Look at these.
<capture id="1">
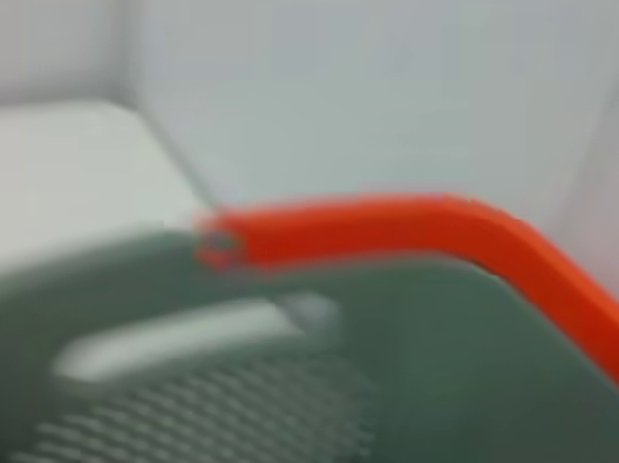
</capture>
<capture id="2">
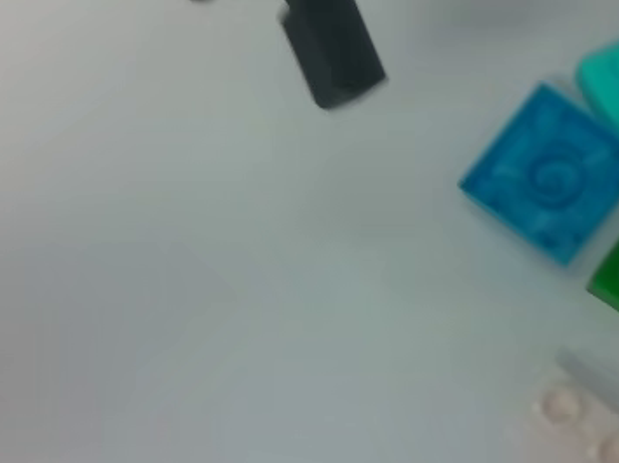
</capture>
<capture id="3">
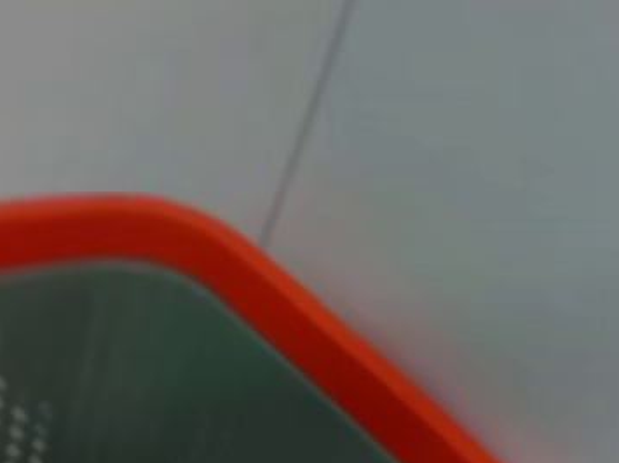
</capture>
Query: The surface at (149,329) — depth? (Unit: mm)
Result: 398 mm
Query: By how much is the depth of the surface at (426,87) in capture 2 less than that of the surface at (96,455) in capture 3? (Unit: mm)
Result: 174 mm
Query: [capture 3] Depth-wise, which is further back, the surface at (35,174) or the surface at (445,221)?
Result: the surface at (35,174)
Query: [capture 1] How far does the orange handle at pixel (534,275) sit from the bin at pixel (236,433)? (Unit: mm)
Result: 145 mm
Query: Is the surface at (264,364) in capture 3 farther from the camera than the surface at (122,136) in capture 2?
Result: yes
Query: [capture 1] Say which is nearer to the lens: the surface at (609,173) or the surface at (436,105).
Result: the surface at (609,173)
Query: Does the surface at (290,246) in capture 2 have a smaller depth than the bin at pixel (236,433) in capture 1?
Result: yes
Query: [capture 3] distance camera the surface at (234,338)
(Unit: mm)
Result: 381 mm
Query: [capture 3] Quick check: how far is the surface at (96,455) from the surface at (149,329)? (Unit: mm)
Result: 77 mm
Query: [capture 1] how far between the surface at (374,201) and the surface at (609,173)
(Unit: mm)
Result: 92 mm
